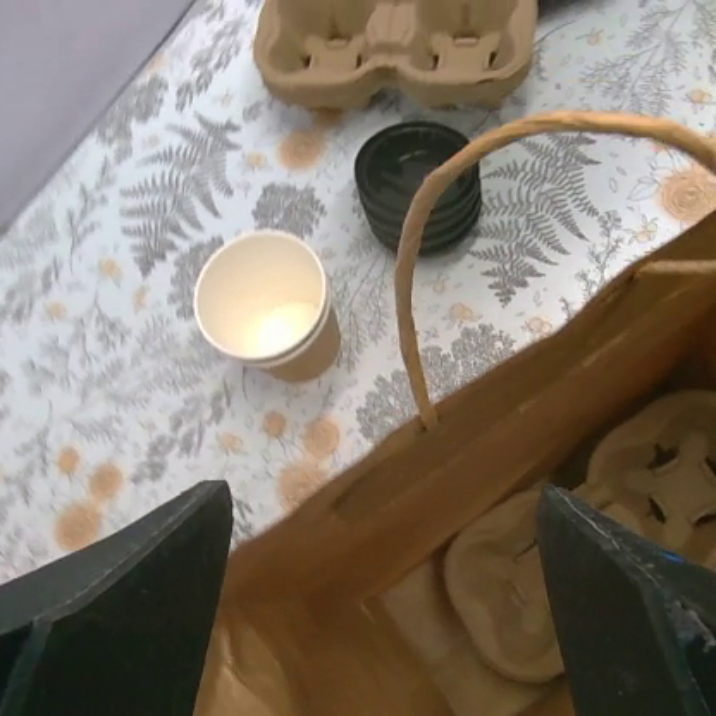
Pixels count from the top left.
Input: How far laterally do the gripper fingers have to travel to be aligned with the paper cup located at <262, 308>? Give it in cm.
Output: 8.7 centimetres left.
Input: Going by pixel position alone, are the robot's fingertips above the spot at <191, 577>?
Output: Yes.
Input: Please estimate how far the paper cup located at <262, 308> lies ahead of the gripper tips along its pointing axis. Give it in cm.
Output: 27.2 centimetres.
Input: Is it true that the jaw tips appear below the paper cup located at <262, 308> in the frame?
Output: Yes.
